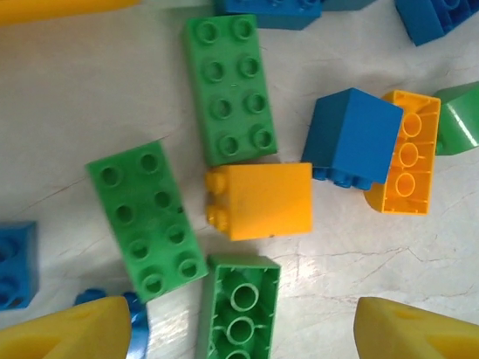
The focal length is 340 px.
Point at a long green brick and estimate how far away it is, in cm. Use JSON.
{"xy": [240, 290], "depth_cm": 16.5}
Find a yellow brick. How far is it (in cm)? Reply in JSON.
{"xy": [261, 202], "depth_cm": 14.6}
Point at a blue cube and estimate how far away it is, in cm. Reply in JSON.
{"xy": [354, 127], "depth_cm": 15.9}
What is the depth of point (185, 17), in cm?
16.2
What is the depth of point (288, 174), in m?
0.15
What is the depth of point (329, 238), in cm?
19.5
